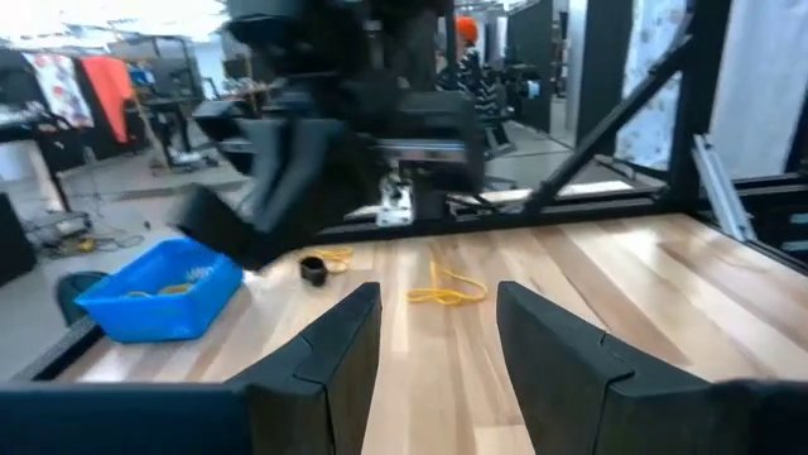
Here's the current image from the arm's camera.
Projected onto the approach axis, the distance from the fingertips to the blue basket at (155, 317) comes to 0.238 m.
To line up with the blue basket at (155, 317), the gripper must shift left.
